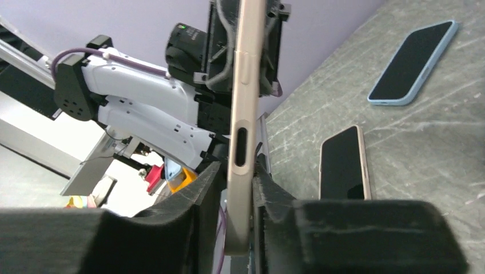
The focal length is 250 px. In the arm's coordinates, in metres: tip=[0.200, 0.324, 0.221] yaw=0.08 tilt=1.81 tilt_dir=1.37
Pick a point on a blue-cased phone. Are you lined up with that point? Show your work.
Blue-cased phone: pixel (413, 61)
Going straight down, the gripper lands: below the picture
Gap right in the picture ≈ 0.175 m
Gap up in the picture ≈ 0.262 m
Picture right, in the arm's axes = (cos(yaw), sin(yaw)) = (cos(0.08), sin(0.08)) = (0.997, 0.080)
Picture up, in the arm's axes = (-sin(yaw), cos(yaw)) = (-0.080, 0.997)
Move = gap right · picture right + gap up · picture up = 0.175 · (0.997, 0.080) + 0.262 · (-0.080, 0.997) = (0.154, 0.275) m
Target = tip + move = (0.200, 0.324) + (0.154, 0.275) = (0.354, 0.599) m
Length of the move = √(0.154² + 0.275²) = 0.315 m
Lined up (within 0.02 m)? 0.315 ≥ 0.02, so no
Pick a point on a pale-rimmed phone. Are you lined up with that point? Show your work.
Pale-rimmed phone: pixel (342, 162)
Going straight down, the gripper lands: below the picture
Gap right in the picture ≈ 0.004 m
Gap up in the picture ≈ 0.184 m
Picture right, in the arm's axes = (cos(yaw), sin(yaw)) = (cos(0.08), sin(0.08)) = (0.997, 0.080)
Picture up, in the arm's axes = (-sin(yaw), cos(yaw)) = (-0.080, 0.997)
Move = gap right · picture right + gap up · picture up = 0.004 · (0.997, 0.080) + 0.184 · (-0.080, 0.997) = (-0.011, 0.184) m
Target = tip + move = (0.200, 0.324) + (-0.011, 0.184) = (0.189, 0.508) m
Length of the move = √((-0.011)² + 0.184²) = 0.184 m
Lined up (within 0.02 m)? 0.184 ≥ 0.02, so no
